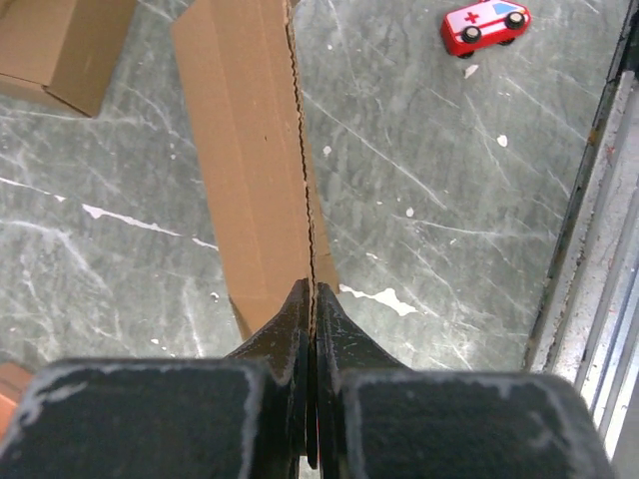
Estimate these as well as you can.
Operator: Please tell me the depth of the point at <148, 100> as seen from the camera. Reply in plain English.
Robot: The z-distance from the camera to the point at <148, 100> is 0.371 meters.
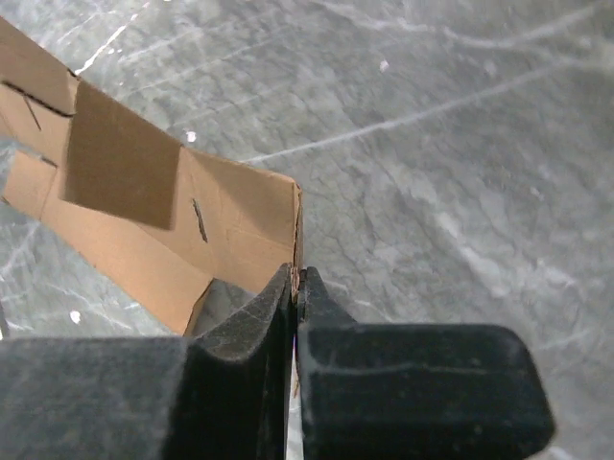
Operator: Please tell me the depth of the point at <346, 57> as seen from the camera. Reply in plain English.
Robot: The z-distance from the camera to the point at <346, 57> is 0.216 meters.
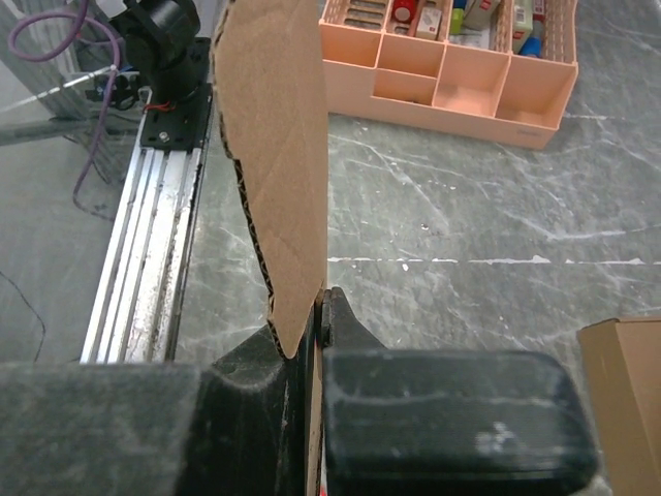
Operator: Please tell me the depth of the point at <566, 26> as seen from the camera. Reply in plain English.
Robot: The z-distance from the camera to the point at <566, 26> is 0.542 meters.
